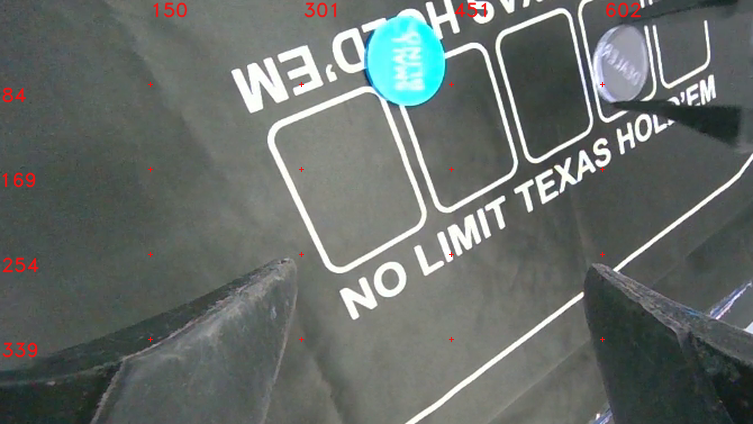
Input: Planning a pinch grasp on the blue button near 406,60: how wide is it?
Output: 2.0 inches
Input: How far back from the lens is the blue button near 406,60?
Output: 11.0 inches
